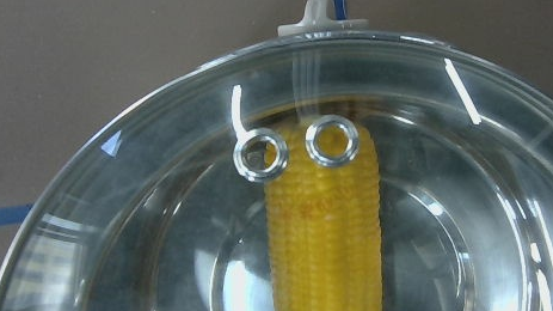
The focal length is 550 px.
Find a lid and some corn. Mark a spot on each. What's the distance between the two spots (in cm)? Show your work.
Lid: pixel (518, 226), depth ≈ 26.0 cm
Corn: pixel (324, 236), depth ≈ 23.2 cm
Difference across the image ≈ 9.0 cm
Depth difference = 26.0 − 23.2 = 2.8 cm
Straight-line distance = √(difference across the image² + depth difference²) = √(9.0² + 2.8²) = 9.4 cm
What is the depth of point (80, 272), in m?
0.195
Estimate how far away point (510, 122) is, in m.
0.198
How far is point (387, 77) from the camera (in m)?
0.192
